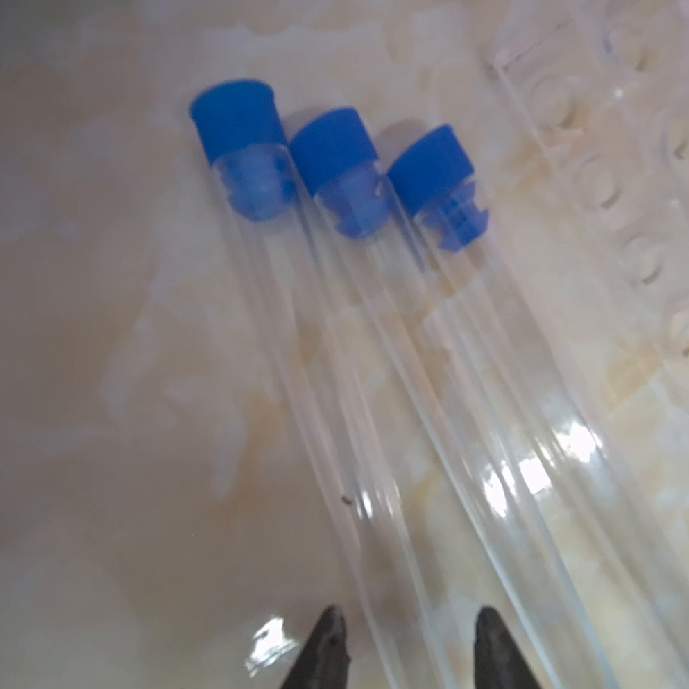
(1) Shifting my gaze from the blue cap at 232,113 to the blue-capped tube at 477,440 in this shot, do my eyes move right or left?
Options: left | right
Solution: right
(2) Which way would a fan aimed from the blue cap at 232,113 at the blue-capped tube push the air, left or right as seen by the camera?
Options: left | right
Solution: right
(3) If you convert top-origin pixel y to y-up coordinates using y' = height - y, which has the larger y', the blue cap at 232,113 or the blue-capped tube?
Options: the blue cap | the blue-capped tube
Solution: the blue cap
